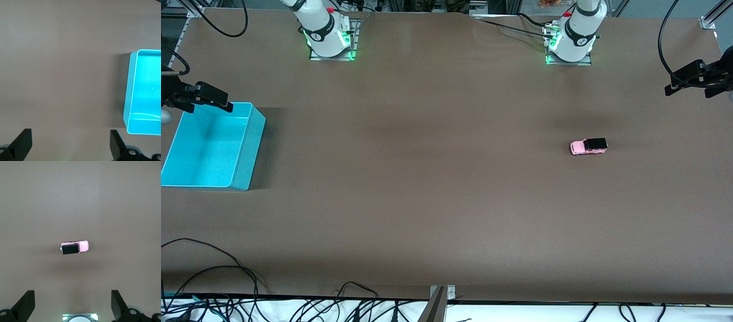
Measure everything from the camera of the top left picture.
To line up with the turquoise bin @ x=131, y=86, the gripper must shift right.
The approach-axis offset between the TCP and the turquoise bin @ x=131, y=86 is 0.313 meters.
